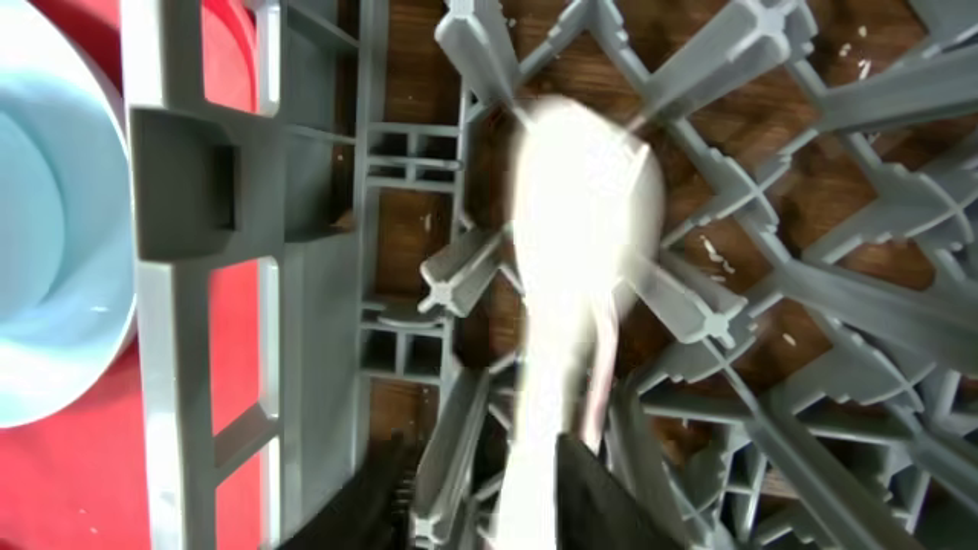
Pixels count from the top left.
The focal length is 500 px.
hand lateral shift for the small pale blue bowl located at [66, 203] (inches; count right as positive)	-7
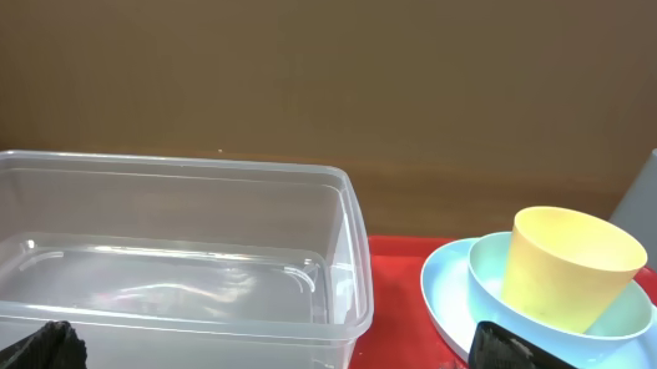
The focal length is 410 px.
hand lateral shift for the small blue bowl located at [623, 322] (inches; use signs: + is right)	+9
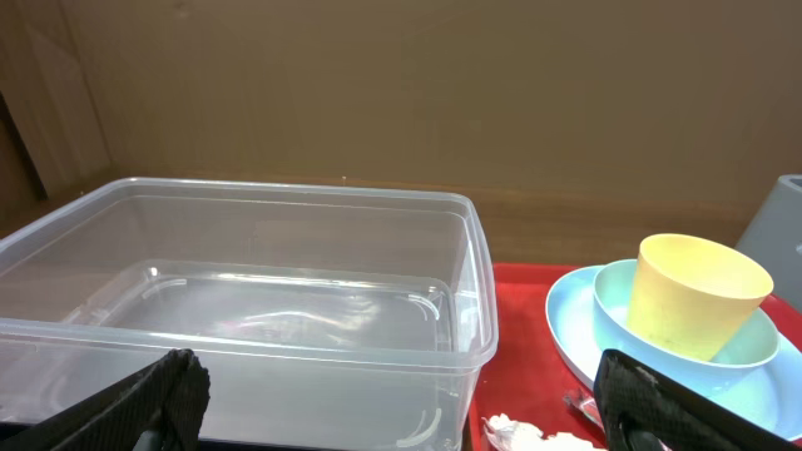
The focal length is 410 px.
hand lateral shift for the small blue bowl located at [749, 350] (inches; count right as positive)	+9
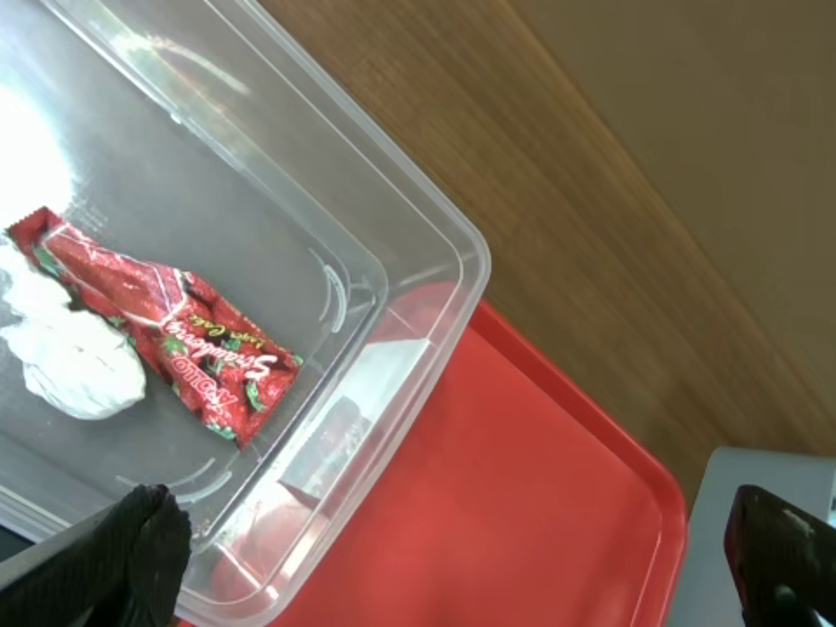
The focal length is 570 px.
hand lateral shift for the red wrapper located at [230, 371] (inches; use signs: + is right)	-4
